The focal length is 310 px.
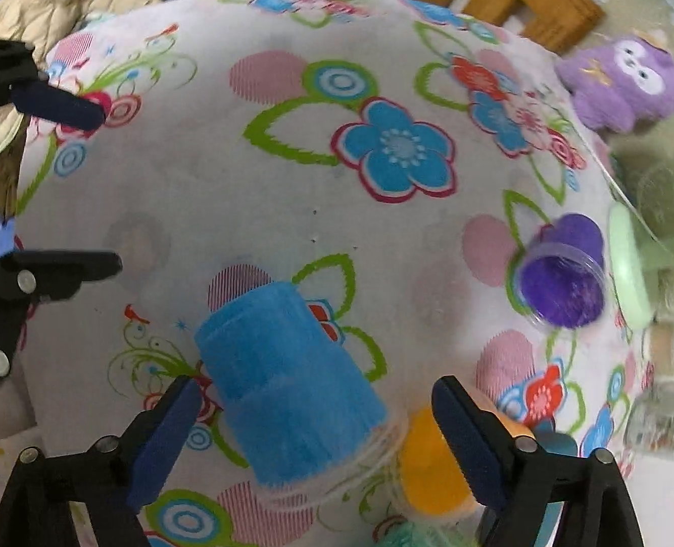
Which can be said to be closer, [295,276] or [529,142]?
[295,276]

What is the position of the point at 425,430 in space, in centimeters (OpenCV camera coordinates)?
(5.3, 9.0, 15.9)

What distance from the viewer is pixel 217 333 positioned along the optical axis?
0.369ft

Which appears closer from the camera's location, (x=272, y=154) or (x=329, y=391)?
(x=329, y=391)

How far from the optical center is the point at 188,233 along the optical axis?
0.520ft

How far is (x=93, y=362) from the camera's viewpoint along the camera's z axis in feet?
0.435

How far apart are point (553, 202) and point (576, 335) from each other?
126 mm

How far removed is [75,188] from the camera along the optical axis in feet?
0.467

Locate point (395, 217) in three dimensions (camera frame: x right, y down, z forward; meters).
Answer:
(0.036, -0.035, 0.190)

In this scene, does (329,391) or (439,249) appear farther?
(439,249)

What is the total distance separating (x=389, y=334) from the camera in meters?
0.178

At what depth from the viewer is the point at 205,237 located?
161 millimetres

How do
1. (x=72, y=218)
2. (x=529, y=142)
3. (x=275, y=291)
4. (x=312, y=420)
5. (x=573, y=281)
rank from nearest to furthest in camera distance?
1. (x=312, y=420)
2. (x=275, y=291)
3. (x=72, y=218)
4. (x=573, y=281)
5. (x=529, y=142)

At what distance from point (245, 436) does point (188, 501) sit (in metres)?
0.097

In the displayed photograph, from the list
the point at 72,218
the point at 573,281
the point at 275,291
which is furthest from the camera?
the point at 573,281

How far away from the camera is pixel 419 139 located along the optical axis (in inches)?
8.10

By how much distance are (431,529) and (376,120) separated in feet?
0.861

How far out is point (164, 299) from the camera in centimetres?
15.0

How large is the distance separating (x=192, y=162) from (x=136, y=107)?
71 millimetres

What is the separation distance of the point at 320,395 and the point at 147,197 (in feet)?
0.484

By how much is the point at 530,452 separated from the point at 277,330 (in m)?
0.094

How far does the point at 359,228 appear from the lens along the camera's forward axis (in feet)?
0.601

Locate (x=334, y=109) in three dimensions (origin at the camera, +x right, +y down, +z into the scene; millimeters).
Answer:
(0, -113, 193)
